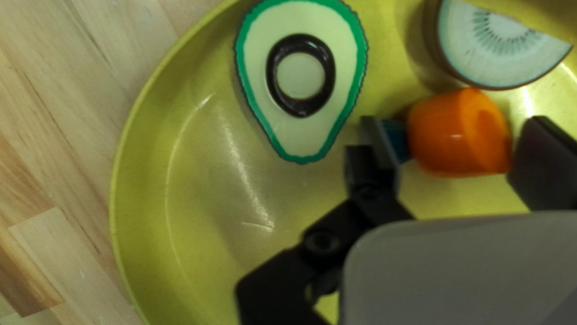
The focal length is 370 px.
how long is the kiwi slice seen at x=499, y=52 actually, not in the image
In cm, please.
4.4 centimeters
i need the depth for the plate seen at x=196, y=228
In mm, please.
190 millimeters
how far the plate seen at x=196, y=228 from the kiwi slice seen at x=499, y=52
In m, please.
0.157 meters
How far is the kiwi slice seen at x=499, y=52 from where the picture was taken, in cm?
13.2 centimeters
